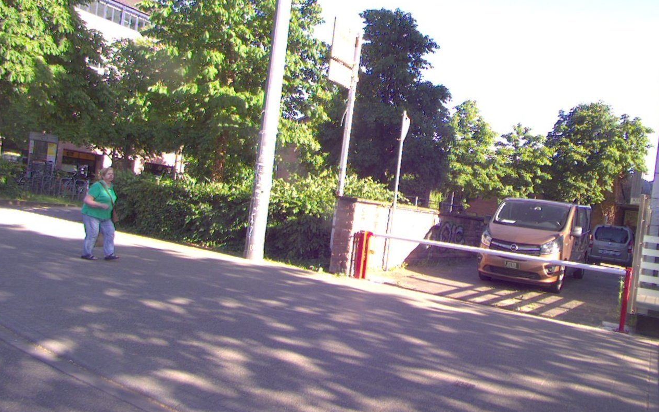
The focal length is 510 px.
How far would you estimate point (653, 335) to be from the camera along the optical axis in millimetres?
7390

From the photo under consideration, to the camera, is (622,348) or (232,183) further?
(232,183)

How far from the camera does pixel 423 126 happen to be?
2303 centimetres

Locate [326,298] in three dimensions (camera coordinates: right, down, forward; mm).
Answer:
(-35, 1389, 8026)

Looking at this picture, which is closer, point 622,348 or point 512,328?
point 622,348

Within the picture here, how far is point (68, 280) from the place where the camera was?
25.1 ft

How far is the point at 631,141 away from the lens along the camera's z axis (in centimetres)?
3148

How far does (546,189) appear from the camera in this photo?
39.0m

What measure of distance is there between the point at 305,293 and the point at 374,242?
10.6ft

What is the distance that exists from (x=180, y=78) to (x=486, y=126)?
23.0 metres

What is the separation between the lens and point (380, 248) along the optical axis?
11391mm

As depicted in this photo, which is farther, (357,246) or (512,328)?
(357,246)

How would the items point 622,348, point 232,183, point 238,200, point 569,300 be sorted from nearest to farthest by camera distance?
point 622,348 < point 569,300 < point 238,200 < point 232,183

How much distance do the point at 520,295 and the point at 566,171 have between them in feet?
90.7

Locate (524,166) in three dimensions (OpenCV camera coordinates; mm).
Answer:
(13945, -2756, 35304)

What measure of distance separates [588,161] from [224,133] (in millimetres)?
26450

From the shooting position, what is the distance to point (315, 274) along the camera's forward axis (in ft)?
34.2

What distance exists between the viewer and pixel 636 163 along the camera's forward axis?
106ft

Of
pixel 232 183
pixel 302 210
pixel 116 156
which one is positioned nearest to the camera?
pixel 302 210

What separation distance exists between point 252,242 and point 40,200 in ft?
41.2

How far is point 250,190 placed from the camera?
13417 mm

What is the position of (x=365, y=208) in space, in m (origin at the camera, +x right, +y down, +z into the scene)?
(0.77, 0.05, 10.78)

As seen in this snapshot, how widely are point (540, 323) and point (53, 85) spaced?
20.2m
